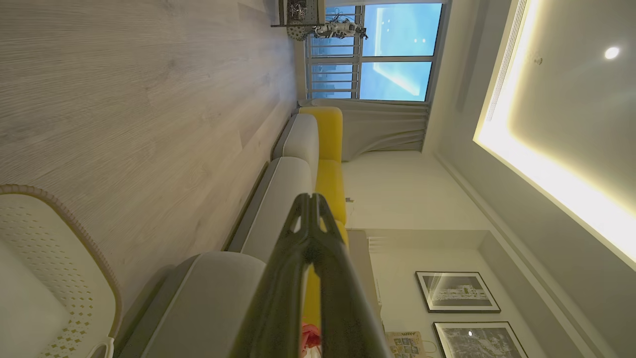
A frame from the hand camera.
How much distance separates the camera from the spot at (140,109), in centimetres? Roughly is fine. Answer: 64 cm.
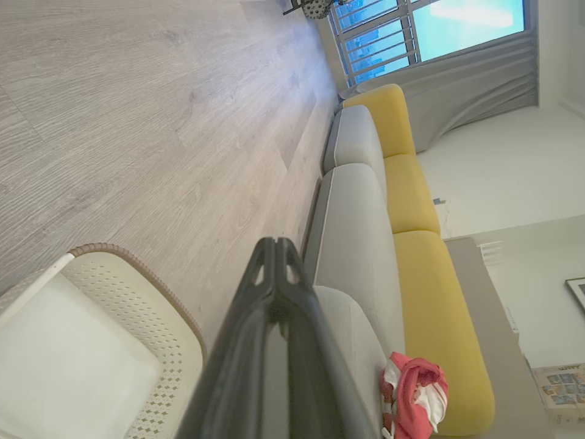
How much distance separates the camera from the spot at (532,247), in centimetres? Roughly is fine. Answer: 228 cm.
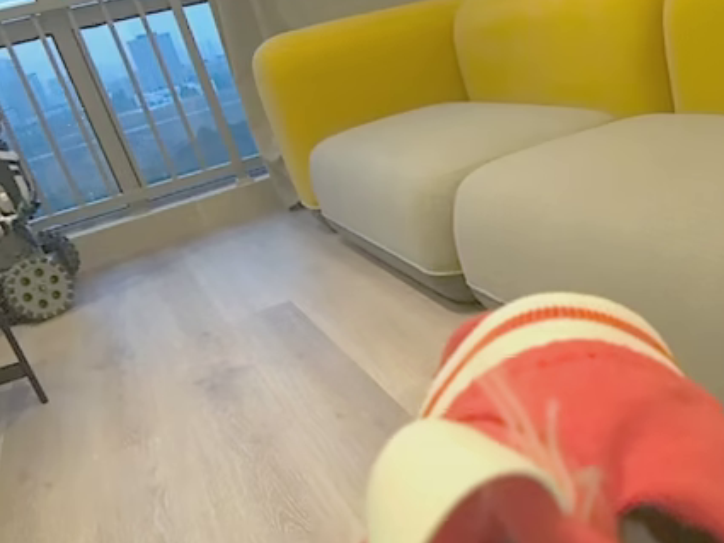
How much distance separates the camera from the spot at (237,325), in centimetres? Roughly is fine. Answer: 247 cm.
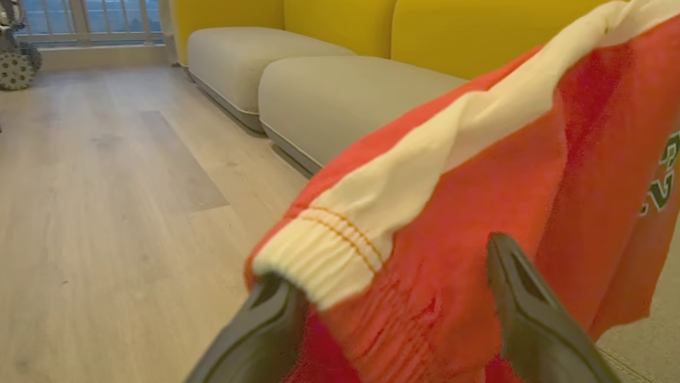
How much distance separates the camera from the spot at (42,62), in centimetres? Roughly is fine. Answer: 327 cm.
